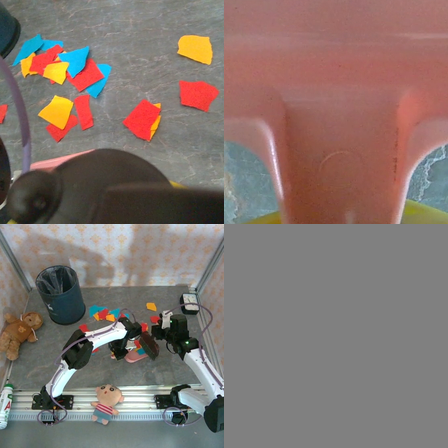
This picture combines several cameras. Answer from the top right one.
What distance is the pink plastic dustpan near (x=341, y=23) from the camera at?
7.4 centimeters.
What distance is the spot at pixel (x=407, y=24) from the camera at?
7.5 centimeters.
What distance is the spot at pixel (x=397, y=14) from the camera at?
7.4 centimeters.
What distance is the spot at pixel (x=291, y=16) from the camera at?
7.4 centimeters.
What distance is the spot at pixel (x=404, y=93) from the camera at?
6.1 centimeters.
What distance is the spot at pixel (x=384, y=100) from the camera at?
6.0 centimeters.
